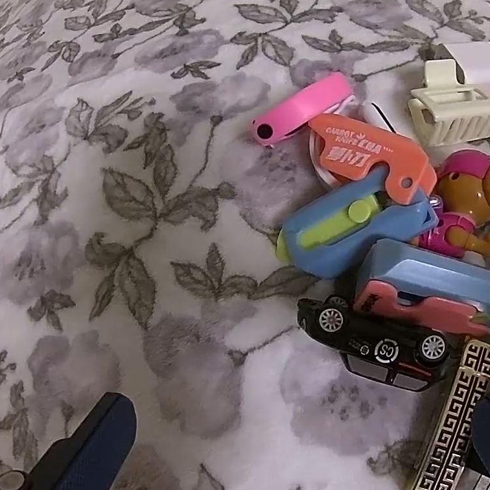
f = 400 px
Input: Which direction of camera yaw, left or right, would take the black toy car @ x=394, y=353 farther from the middle of the image?
Output: Left
Input: Reading the photo as a north-up map, which of the orange cutter @ x=354, y=146 or the black toy car @ x=394, y=353 would you reach first when walking in from its southern edge?
Output: The black toy car
Input: Sweeping sideways from the photo's centre, which direction gets you to the edge without ever passing the black toy car @ x=394, y=353, right or left?
Output: Left
